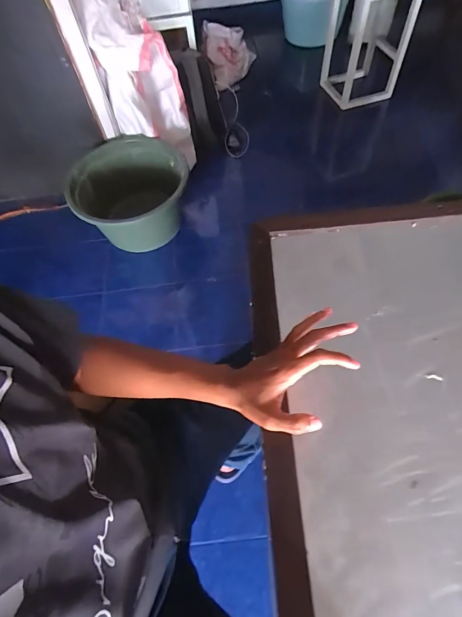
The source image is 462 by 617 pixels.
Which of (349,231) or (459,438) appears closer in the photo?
(459,438)

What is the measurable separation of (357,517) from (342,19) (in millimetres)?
2616

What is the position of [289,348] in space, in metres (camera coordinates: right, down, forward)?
(0.067, 0.046, 0.389)

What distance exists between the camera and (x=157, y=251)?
1.509 meters

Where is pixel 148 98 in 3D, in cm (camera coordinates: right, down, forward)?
(-36.3, -91.8, 147.9)

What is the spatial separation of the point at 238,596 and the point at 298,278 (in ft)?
2.927

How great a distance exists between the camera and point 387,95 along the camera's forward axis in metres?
1.989

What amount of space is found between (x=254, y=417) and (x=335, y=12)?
2.492m

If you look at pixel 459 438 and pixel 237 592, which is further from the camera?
pixel 237 592

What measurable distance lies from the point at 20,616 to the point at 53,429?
10.7 centimetres

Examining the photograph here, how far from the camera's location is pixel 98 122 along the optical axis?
140.2cm

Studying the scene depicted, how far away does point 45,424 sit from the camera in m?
0.247

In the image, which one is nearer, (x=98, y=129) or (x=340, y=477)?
(x=340, y=477)

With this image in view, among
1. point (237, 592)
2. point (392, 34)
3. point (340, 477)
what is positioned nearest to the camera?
point (340, 477)

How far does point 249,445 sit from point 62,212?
4.570ft

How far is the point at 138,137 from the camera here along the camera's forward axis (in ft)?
4.841

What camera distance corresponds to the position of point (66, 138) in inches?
59.25

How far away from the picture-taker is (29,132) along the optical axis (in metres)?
1.500

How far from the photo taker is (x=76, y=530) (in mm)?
261

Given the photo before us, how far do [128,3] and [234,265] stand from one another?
97.0 centimetres

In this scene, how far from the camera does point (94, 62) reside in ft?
4.119

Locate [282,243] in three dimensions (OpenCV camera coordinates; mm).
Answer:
(87, -110, 570)

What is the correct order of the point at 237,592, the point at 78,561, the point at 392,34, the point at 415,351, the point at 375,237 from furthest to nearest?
the point at 392,34 → the point at 237,592 → the point at 375,237 → the point at 415,351 → the point at 78,561
